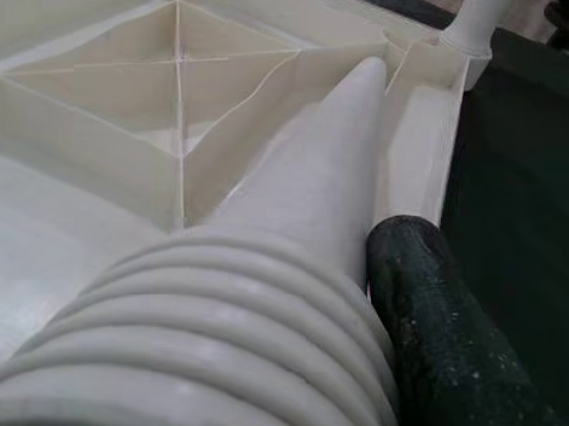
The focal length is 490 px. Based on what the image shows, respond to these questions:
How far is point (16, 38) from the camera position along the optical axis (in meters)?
0.231

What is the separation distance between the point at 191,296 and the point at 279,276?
0.013 meters

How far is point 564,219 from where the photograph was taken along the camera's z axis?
1.010ft

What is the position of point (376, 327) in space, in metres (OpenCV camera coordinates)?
(0.013, 0.017, 0.072)

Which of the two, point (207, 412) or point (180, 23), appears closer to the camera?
point (207, 412)

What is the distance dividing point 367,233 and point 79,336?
0.195 feet

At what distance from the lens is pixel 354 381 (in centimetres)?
6.9

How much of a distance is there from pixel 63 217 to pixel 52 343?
0.102 metres

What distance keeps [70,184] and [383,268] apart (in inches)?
4.96

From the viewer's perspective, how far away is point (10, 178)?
0.543 feet

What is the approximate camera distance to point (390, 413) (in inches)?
2.72

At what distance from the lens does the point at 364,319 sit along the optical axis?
0.072 m

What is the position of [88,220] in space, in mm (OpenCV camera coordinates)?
(-62, 2, 159)

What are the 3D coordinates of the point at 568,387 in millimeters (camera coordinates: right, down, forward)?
(123, 76, 210)

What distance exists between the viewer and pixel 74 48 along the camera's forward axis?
211 millimetres

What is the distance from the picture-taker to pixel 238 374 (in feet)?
0.205

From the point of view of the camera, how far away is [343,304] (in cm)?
7.3

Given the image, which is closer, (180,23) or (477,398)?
(477,398)

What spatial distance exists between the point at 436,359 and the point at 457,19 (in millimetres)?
386
